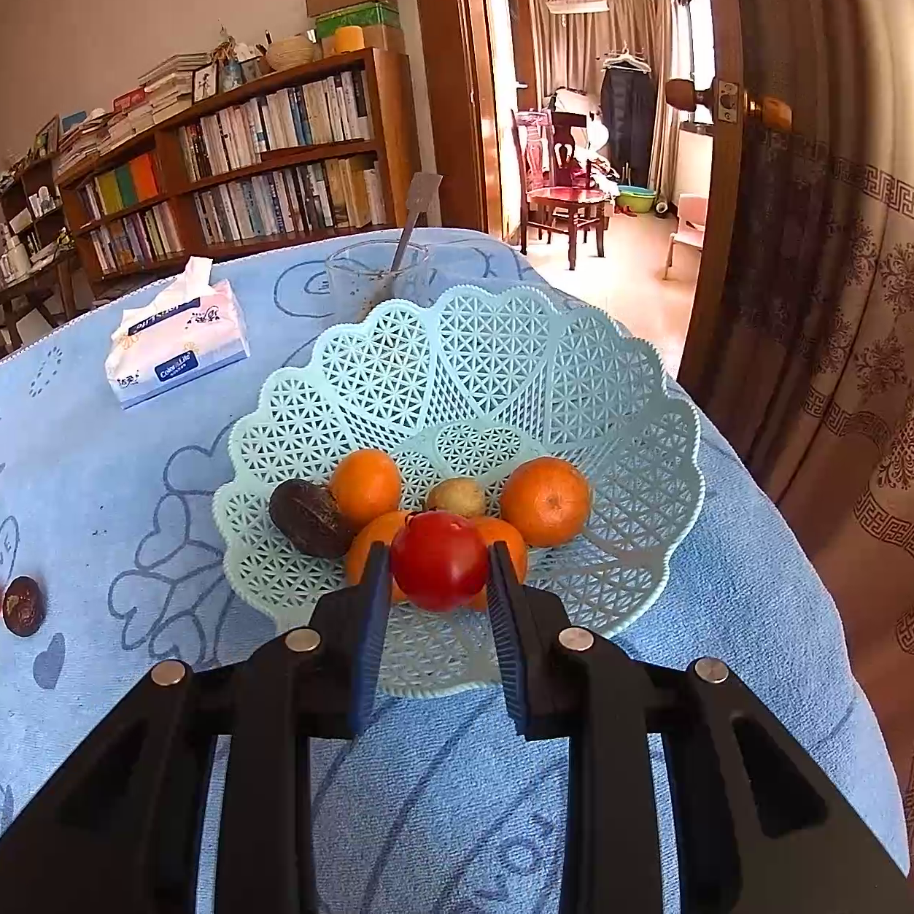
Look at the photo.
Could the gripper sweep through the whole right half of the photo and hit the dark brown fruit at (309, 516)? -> no
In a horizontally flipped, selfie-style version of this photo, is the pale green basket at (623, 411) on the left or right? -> left
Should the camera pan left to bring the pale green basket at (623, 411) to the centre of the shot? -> no
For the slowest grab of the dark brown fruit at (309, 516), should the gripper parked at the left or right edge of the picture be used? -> right
